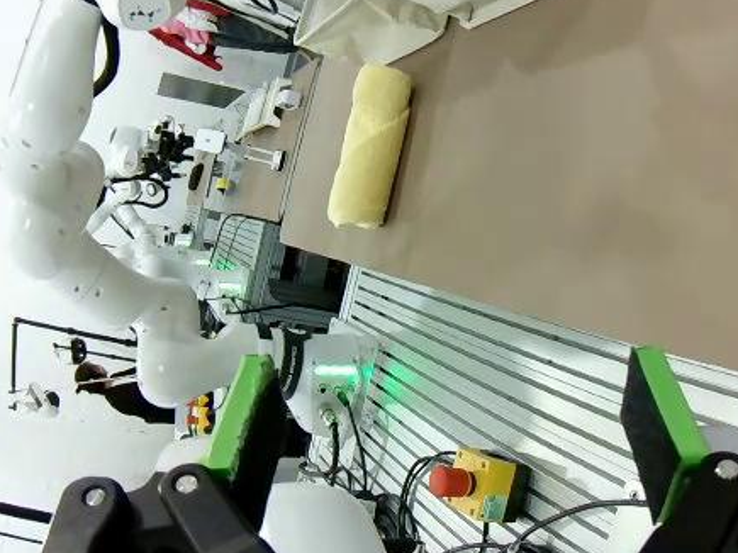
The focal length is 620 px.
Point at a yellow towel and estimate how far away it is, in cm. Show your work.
Position in the image: (360, 195)
Endpoints: (354, 225), (388, 67)
Span in pixels = √((388 − 354)² + (225 − 67)²) = 162 px
Real span ≈ 21.2 cm
Depth = focal length × real span / span in pixels = 620 × 21.2 / 162 = 81.1 cm
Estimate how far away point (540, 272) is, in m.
0.521
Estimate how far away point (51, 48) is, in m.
0.479
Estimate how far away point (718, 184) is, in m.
0.385
